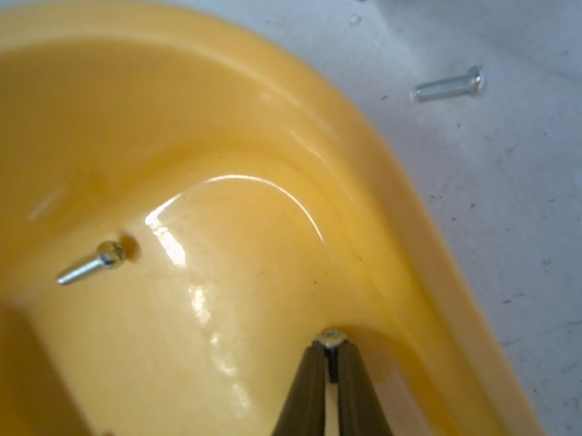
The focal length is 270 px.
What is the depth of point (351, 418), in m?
0.063
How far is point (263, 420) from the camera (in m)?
0.099
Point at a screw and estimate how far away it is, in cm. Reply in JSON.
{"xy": [110, 253], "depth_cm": 9.0}
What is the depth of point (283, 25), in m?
0.103
